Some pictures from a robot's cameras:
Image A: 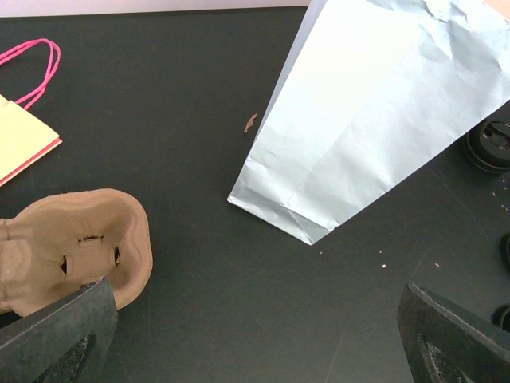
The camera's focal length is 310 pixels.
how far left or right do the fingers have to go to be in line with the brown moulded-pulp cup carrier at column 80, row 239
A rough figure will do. Looks like 166 mm left.
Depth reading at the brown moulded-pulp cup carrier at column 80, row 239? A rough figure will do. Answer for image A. About 287 mm.
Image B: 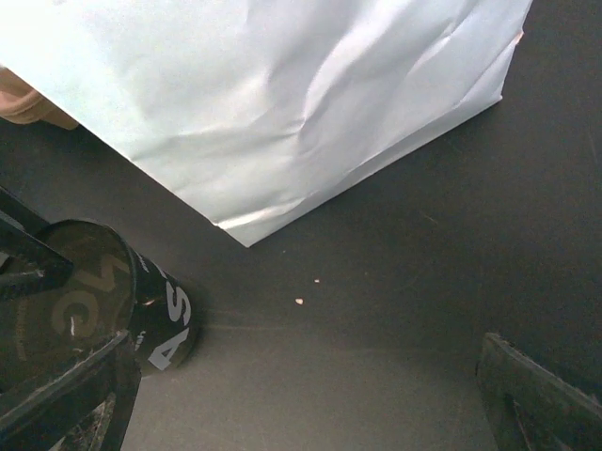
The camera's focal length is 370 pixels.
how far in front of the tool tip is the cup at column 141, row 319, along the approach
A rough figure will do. 62 mm along the approach axis.
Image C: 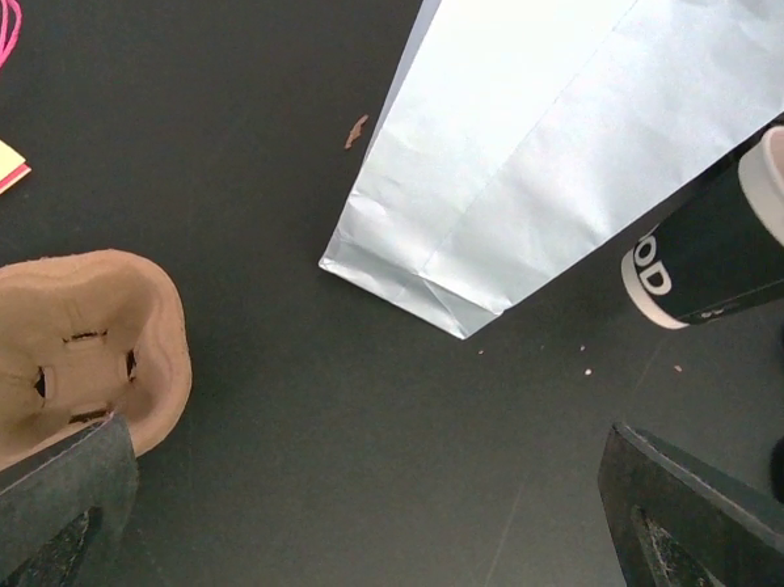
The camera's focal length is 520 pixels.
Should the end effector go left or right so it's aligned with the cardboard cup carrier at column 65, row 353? Confirmed: left.
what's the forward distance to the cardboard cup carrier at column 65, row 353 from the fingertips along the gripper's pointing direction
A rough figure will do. 154 mm more.
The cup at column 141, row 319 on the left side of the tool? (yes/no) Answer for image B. yes
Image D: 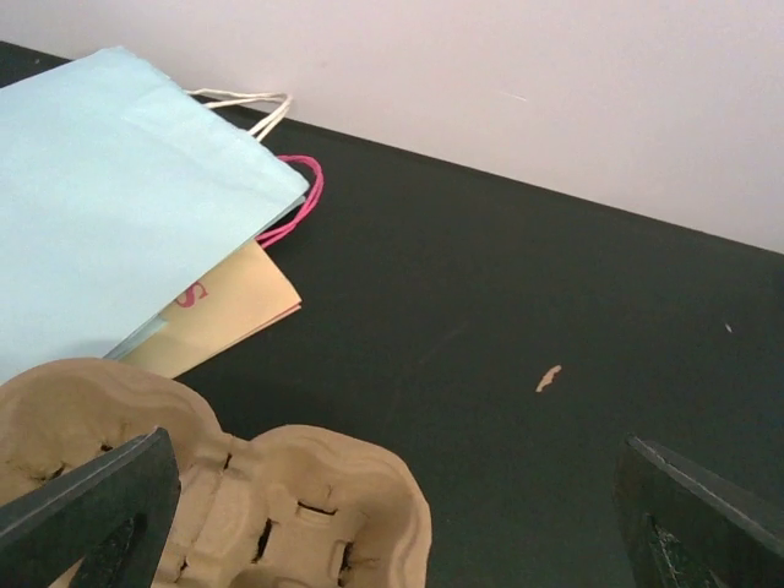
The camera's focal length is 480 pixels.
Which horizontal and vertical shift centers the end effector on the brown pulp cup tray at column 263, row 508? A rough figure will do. Approximately 69 mm left and 134 mm down.
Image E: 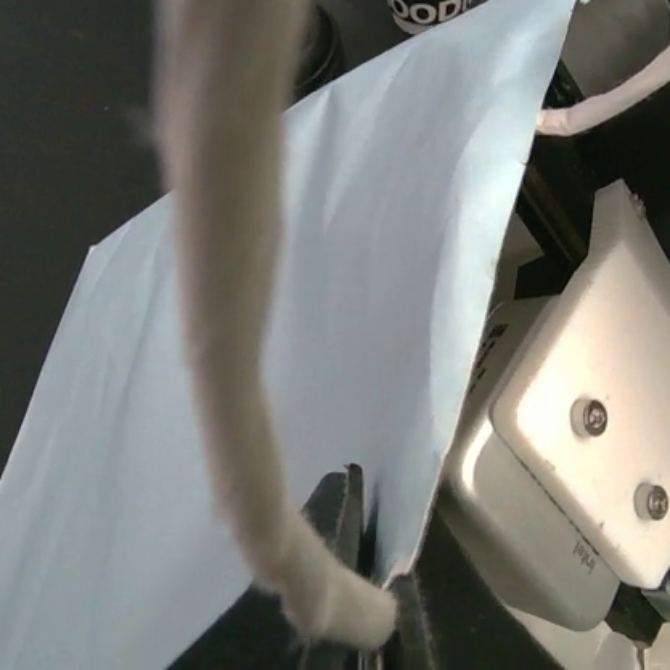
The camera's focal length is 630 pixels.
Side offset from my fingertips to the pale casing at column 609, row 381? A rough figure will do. For the pale casing at column 609, row 381: 36 mm right.
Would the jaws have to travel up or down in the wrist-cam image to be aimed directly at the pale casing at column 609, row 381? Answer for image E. Up, in the camera frame.
